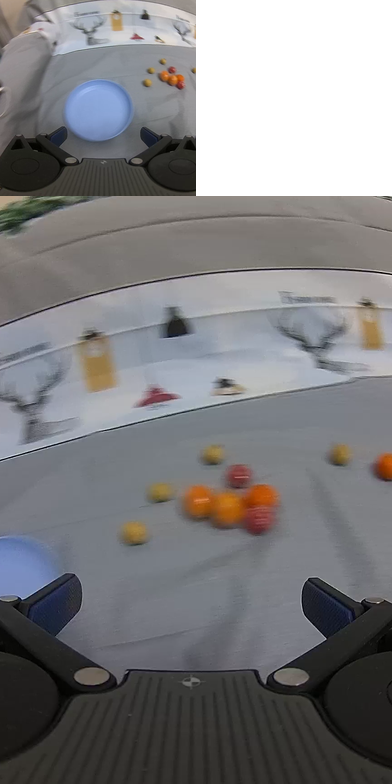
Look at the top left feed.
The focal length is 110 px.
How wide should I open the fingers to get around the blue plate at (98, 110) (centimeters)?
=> 20.1cm or so.
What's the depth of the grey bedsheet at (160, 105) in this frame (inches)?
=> About 13.1in from the camera.
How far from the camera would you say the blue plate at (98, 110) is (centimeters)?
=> The camera is 33.7cm from the blue plate at (98, 110).
